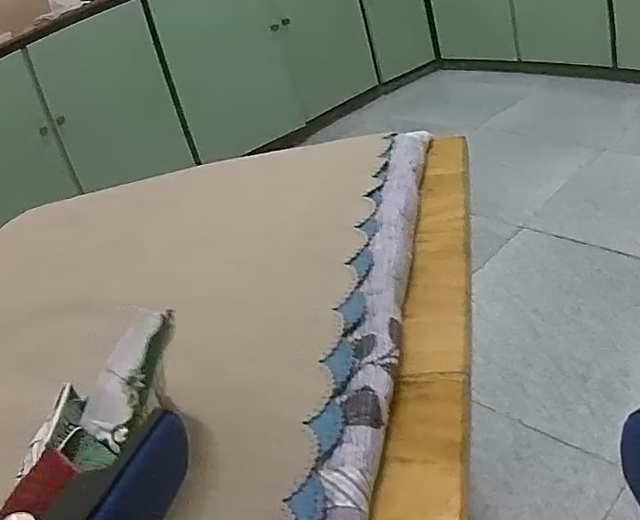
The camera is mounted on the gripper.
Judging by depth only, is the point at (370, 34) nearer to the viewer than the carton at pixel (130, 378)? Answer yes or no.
no
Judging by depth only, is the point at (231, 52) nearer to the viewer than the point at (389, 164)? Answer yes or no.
no
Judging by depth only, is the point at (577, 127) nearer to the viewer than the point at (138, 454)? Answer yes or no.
no
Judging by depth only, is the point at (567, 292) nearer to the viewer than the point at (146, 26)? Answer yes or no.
yes
